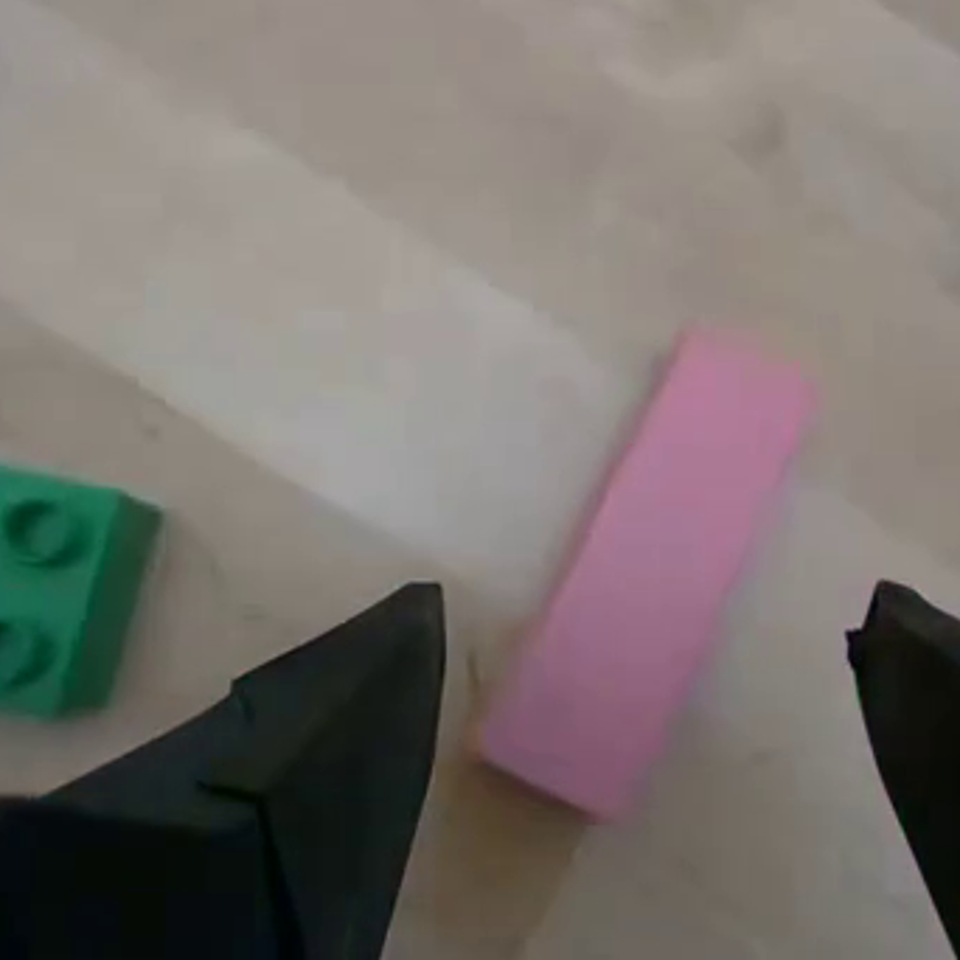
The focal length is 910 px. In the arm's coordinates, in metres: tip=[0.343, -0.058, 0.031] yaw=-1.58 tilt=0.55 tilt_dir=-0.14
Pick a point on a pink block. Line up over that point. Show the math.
Pink block: at (652, 574)
Where the gripper would land: (622, 619)
Error right in the picture: about 0.006 m
Error up in the picture: about 0.007 m
Picture right, in the arm's axes = (cos(yaw), sin(yaw)) = (cos(-1.58), sin(-1.58)) = (-0.009, -1.000)
Picture up, in the arm's axes = (-sin(yaw), cos(yaw)) = (1.000, -0.009)
Move = error right * picture right + error up * picture up = 0.006 * (-0.009, -1.000) + 0.007 * (1.000, -0.009) = (0.007, -0.006) m
New position = tip + move = (0.343, -0.058) + (0.007, -0.006) = (0.350, -0.064) m
Length of the move = sqrt(0.007^2 + (-0.006)^2) = 0.009 m
Lined up before the move (within 0.02 m)? 0.009 < 0.02, so yes
